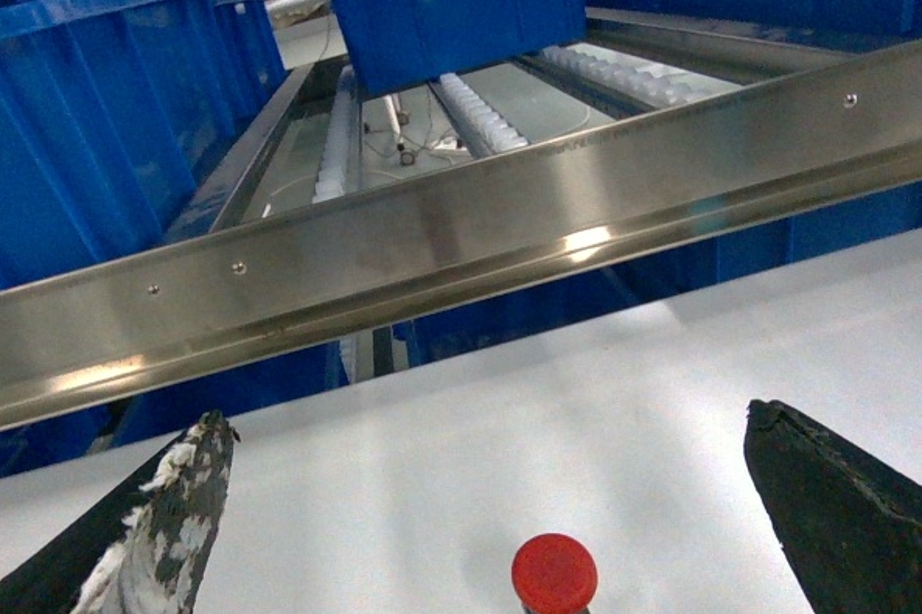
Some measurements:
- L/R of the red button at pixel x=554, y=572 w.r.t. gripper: Right
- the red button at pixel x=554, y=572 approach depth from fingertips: 10.0 centimetres
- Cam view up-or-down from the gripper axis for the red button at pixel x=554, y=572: Down
